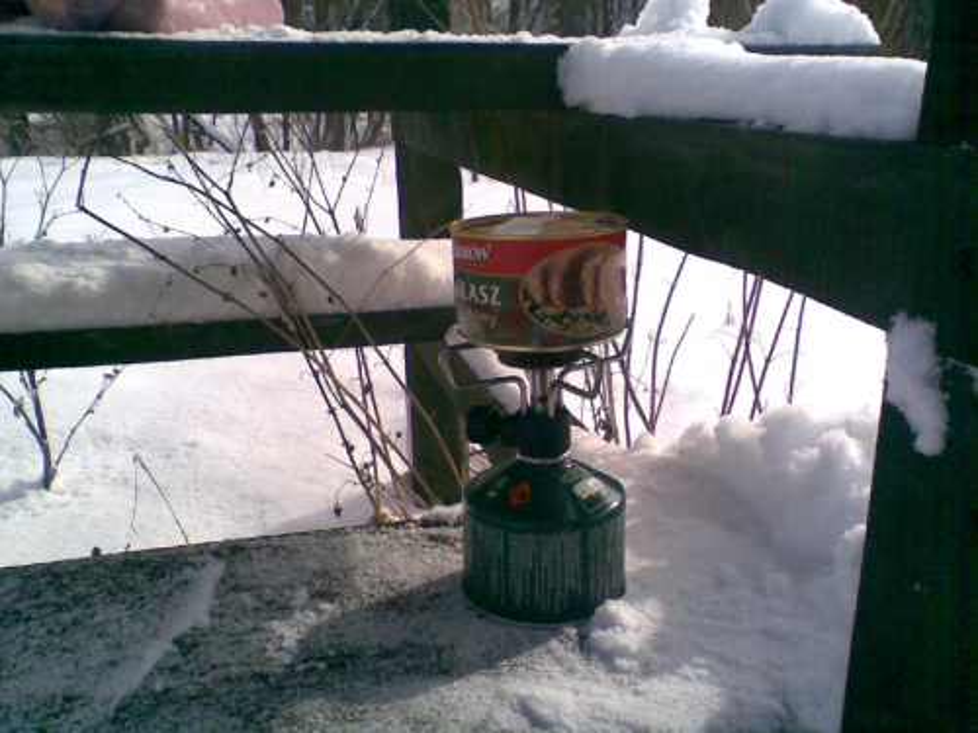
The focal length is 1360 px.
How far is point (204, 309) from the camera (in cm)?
104.8
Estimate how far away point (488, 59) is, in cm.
83.8
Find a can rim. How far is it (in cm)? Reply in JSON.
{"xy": [503, 217], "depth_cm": 86.3}
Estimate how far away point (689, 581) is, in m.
0.822
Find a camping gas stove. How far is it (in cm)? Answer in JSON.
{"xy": [544, 339], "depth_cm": 76.7}
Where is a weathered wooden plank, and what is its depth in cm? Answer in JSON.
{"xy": [423, 356], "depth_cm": 138.0}
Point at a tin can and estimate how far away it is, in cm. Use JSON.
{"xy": [540, 280], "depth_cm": 76.0}
